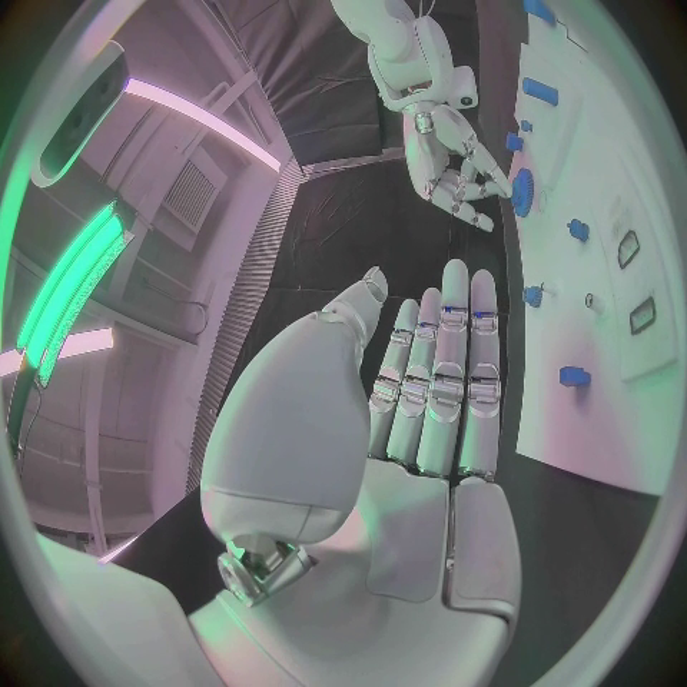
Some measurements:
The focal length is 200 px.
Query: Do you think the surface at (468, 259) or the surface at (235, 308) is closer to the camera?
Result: the surface at (468, 259)
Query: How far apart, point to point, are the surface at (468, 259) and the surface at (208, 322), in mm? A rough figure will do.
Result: 1799 mm
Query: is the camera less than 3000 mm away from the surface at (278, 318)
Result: yes
